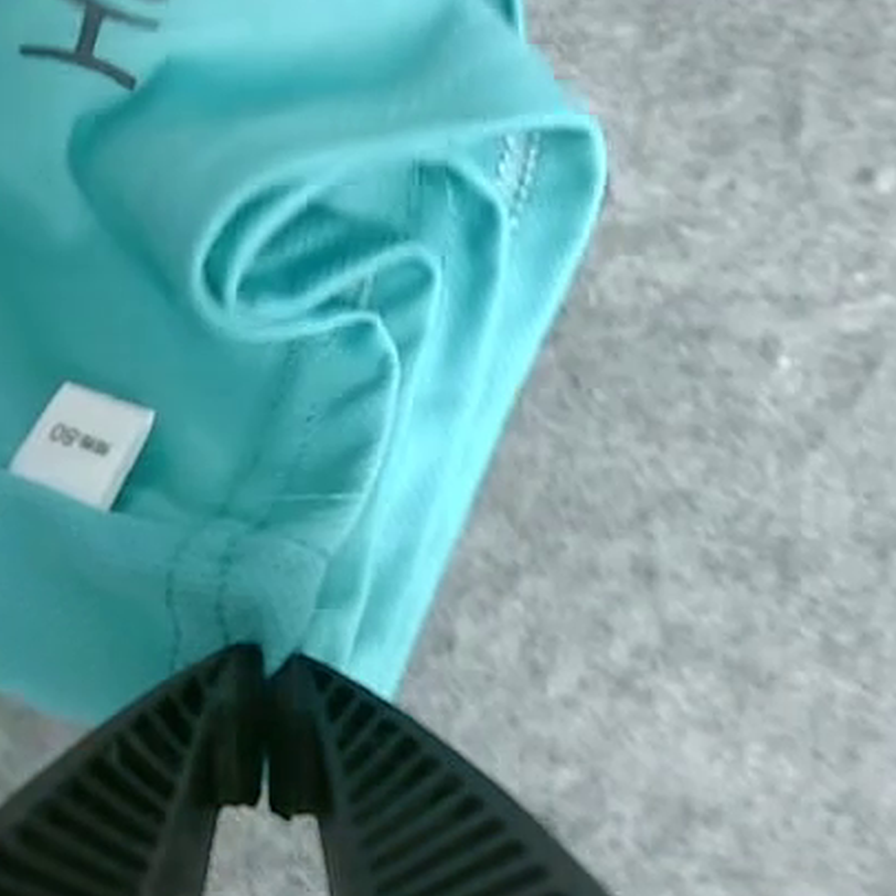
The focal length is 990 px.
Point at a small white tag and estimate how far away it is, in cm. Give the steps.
Location: (80, 449)
Edge pixels: (61, 490), (104, 395)
Size in the image = √((104 − 61)² + (490 − 395)²) = 104 px
True size ≈ 1.6 cm
Distance = focal length × true size ÷ size in the image = 990 × 1.6 ÷ 104 = 15.2 cm
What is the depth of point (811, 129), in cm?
17.7
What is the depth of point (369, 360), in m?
0.148
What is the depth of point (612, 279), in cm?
17.8
